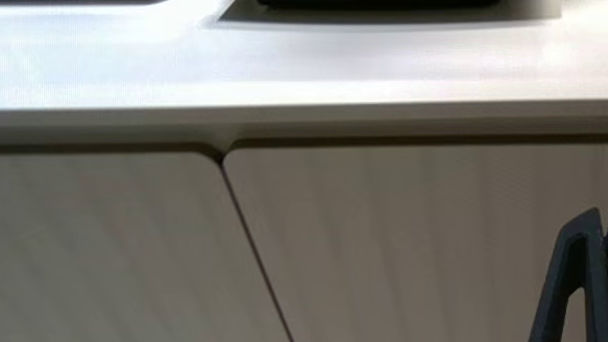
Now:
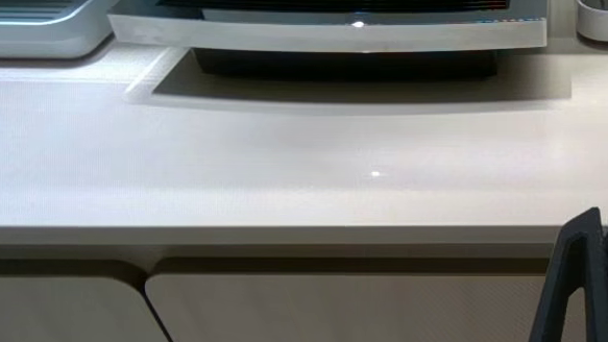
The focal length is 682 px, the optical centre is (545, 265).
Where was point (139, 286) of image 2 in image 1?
[219, 161]
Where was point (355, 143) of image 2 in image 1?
[387, 50]
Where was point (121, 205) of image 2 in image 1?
[207, 93]
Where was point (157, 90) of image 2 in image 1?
[223, 18]
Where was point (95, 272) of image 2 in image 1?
[183, 149]
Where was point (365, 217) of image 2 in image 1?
[399, 97]
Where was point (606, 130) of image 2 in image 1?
[589, 39]
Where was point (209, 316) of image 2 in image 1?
[273, 188]
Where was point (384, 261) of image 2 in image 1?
[413, 136]
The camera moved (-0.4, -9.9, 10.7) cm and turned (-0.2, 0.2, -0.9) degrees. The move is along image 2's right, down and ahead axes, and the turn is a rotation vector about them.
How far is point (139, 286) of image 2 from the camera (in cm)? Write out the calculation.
Same point in image 1: (219, 161)
Lens distortion: small
Corrected for the turn = (219, 161) rotated by (0.2, -0.2, 0.9) degrees = (218, 153)
Shift in y = 153 - 286 = -133 px
Pixels from centre = 153 - 265 = -112 px
Depth = (focal length * move down - pixels from centre * move ahead) / shift = (682 * (-9.9) - (-112) * 10.7) / (-133) = (-6751.8 - (-1198.4)) / (-133) = -5553.4 / (-133) = 41.8 cm
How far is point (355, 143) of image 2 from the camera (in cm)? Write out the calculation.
Same point in image 1: (387, 50)
Lens distortion: small
Corrected for the turn = (387, 50) rotated by (0.2, -0.2, 0.9) degrees = (388, 45)
Shift in y = 45 - 143 = -98 px
Pixels from centre = 45 - 265 = -220 px
Depth = (focal length * move down - pixels from centre * move ahead) / shift = (682 * (-9.9) - (-220) * 10.7) / (-98) = (-6751.8 - (-2354)) / (-98) = -4397.8 / (-98) = 44.9 cm
